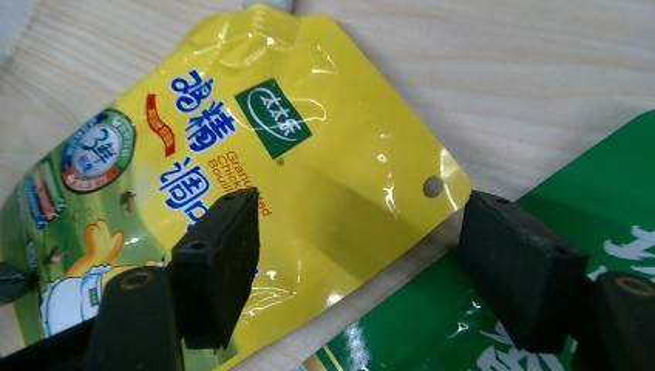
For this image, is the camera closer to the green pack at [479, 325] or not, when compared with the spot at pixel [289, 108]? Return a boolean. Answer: True
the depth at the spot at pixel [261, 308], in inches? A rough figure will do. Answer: 5 in
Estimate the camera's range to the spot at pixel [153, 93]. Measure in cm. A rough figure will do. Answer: 16 cm
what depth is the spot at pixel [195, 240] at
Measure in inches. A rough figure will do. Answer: 3 in
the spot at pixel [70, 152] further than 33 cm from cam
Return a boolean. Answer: False
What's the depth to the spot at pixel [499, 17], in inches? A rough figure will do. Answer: 5 in
